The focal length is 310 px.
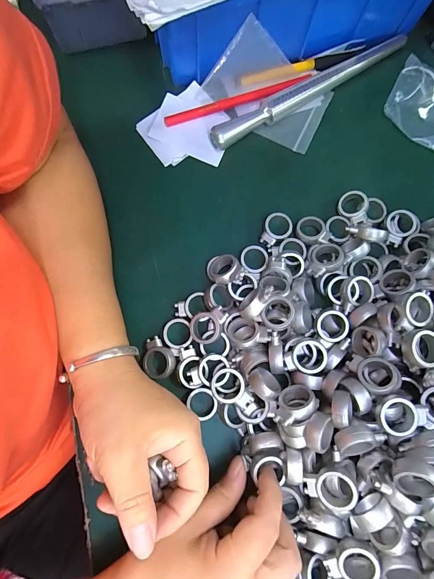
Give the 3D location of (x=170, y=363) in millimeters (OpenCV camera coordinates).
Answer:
(-38, 60, 253)

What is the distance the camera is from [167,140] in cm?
30.8

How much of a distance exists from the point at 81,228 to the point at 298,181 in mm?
205

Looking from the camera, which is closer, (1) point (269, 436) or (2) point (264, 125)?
(1) point (269, 436)

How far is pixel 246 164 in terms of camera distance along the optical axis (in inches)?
12.30

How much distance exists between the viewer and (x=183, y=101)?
12.19 inches

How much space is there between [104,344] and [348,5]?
35.7 cm

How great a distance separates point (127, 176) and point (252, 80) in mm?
163

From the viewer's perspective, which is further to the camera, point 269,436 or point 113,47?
point 113,47

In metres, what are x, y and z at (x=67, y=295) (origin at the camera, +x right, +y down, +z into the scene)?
(-0.099, 0.004, 0.206)

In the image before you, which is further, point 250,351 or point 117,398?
point 250,351

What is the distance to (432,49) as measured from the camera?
334 mm

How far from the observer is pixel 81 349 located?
0.200 meters

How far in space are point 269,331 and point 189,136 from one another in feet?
0.674

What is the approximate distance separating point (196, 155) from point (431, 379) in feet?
0.902

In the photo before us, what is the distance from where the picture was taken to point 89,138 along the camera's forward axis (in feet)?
0.951

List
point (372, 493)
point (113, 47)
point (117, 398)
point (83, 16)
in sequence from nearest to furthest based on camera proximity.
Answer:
1. point (117, 398)
2. point (372, 493)
3. point (83, 16)
4. point (113, 47)

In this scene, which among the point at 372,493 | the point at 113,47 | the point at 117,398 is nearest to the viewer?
the point at 117,398

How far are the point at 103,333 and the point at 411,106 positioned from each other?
14.46 inches

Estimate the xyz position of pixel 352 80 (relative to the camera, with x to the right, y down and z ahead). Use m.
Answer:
(0.143, -0.220, 0.328)

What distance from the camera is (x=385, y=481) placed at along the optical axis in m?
0.204

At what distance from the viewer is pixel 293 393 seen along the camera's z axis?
0.238 metres

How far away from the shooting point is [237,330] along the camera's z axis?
0.259 m
